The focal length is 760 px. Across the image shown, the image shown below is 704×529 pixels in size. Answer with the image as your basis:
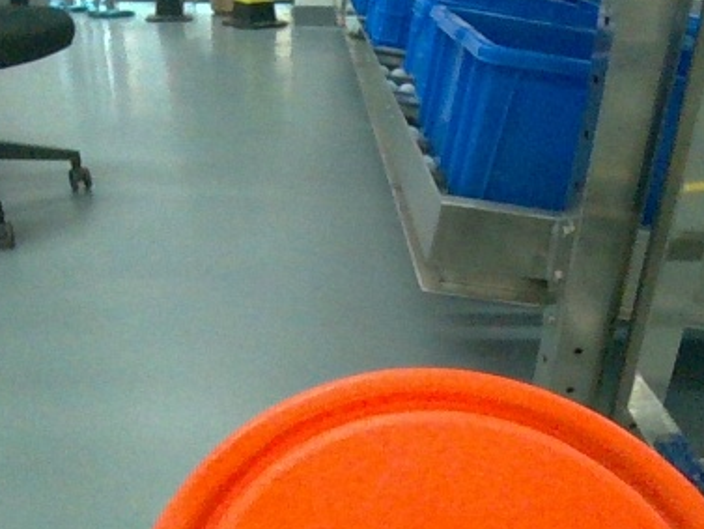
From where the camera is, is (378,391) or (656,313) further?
(656,313)

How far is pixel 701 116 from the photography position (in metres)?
0.660

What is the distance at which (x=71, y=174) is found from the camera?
191.2cm

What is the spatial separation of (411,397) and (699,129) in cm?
67.3

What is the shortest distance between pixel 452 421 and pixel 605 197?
2.364 feet

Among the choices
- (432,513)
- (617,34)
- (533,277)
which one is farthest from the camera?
(533,277)

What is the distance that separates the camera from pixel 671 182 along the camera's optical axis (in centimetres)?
70.0

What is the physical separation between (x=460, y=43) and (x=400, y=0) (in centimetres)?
80.1

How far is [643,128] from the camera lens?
0.720m

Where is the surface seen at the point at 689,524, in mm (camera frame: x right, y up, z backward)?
(30, -23, -66)

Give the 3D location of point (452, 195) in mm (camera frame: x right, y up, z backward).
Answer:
(113, 77, -873)

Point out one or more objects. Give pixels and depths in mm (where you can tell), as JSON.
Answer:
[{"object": "steel rack", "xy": [622, 163], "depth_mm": 733}, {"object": "glossy grey floor", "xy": [81, 371]}]

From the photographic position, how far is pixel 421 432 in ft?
0.222

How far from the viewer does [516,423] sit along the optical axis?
0.223 feet

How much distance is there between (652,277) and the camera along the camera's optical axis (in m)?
0.729

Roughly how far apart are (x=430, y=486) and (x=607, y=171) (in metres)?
0.716

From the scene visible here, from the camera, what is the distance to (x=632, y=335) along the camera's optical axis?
76.4 cm

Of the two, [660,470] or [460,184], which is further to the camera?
[460,184]
